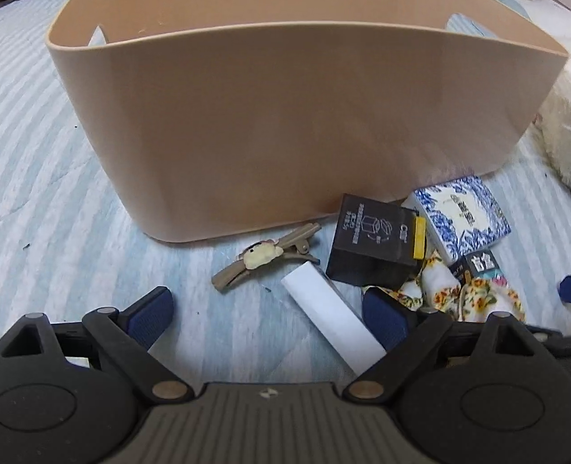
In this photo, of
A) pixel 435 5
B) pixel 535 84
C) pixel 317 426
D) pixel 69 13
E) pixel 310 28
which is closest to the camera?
pixel 317 426

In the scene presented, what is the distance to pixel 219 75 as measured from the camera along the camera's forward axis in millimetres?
87

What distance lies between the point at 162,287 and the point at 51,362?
78mm

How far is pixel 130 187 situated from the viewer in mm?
126

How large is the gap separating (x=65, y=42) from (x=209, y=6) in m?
0.17

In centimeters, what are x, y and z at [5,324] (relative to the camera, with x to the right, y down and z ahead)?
(-14.4, 5.1, 12.4)

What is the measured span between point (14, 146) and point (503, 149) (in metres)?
0.36

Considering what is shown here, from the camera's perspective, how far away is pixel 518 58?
111 mm

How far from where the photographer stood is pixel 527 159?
23.6cm

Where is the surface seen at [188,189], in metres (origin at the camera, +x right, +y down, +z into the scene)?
(-0.038, -0.017, 0.128)

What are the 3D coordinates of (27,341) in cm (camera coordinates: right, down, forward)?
(-7.5, 3.4, 7.3)

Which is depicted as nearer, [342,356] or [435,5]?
[342,356]

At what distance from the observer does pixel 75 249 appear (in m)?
0.15

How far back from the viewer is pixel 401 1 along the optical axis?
25.1 centimetres

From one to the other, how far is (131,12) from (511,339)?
28.5 cm

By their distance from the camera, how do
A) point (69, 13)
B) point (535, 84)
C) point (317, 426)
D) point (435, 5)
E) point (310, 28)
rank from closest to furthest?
point (317, 426) → point (310, 28) → point (69, 13) → point (535, 84) → point (435, 5)

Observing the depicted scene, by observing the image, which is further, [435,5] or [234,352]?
[435,5]

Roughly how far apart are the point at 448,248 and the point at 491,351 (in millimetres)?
99

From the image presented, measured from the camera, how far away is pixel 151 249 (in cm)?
16.2

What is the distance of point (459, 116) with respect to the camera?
0.14 m

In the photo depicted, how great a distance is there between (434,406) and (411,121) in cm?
11.1

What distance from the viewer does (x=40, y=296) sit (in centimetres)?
13.7

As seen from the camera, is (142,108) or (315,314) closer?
(142,108)
